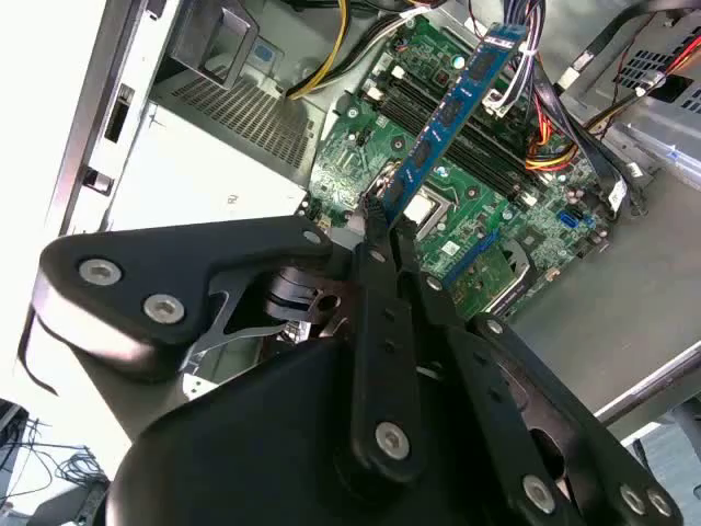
**Do you have the green motherboard in sight?**
Yes.

**Where in the image do you see the ram, and how far from the camera (in inches)?**
[450, 102], 6.1 inches

